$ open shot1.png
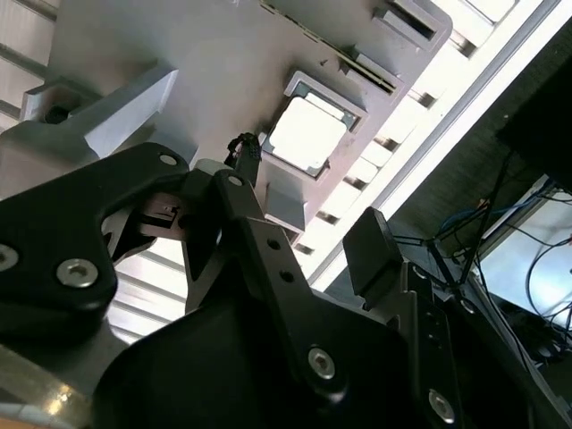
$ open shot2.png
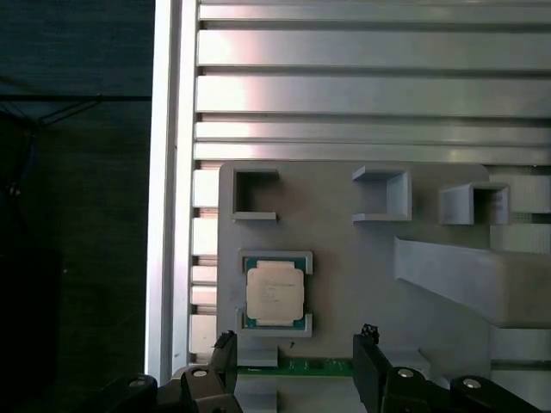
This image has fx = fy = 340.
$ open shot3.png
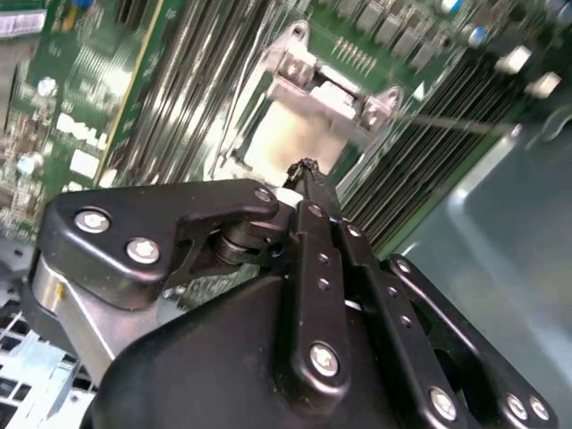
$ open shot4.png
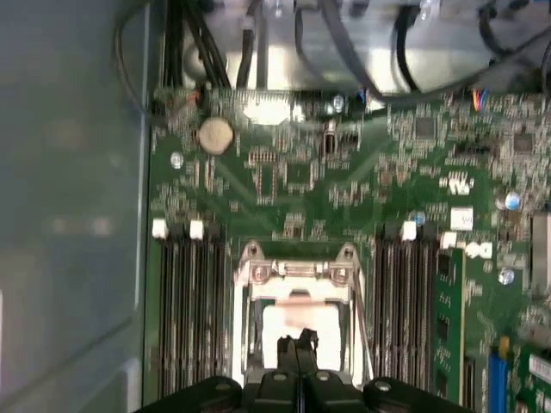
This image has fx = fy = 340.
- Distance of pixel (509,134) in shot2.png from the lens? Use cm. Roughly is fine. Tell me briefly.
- Looks like 28 cm.
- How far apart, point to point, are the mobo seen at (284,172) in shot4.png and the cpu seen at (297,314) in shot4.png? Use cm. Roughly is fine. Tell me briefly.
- My estimate is 8 cm.
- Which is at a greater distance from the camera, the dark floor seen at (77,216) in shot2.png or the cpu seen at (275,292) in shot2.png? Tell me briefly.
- The dark floor is farther.
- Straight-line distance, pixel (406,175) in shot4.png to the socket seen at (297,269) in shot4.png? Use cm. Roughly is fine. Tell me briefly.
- Approximately 9 cm.
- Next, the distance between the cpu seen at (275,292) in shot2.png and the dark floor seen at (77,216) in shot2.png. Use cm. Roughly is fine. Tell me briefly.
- About 110 cm apart.
